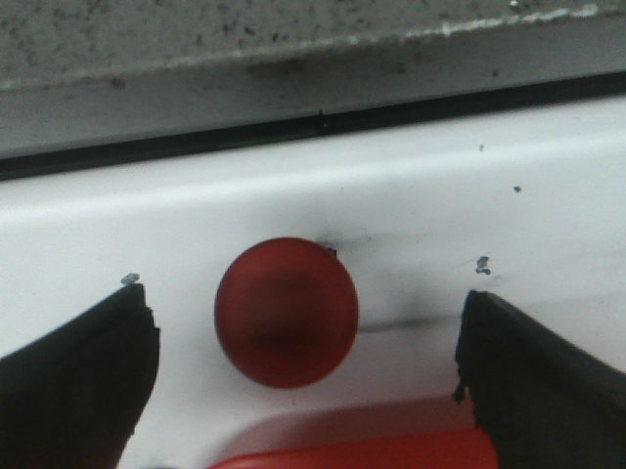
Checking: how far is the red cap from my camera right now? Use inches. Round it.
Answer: The estimated depth of the red cap from the camera is 5 in.
